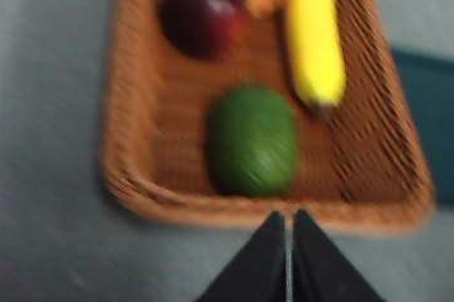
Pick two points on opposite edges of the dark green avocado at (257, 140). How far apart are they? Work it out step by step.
Real span: about 5.6 cm
Edges: (206, 140), (297, 140)
Span in pixels = 297 - 206 = 91 px
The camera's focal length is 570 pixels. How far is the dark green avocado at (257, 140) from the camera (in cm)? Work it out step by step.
Distance from the camera = focal length * real span / span in pixels = 570 * 5.6 / 91 = 35.1 cm
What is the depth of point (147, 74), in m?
0.372
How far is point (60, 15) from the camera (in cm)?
40.9
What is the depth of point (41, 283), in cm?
29.6
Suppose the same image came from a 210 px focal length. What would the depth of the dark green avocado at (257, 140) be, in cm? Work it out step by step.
Distance from the camera = focal length * real span / span in pixels = 210 * 5.6 / 91 = 12.9 cm
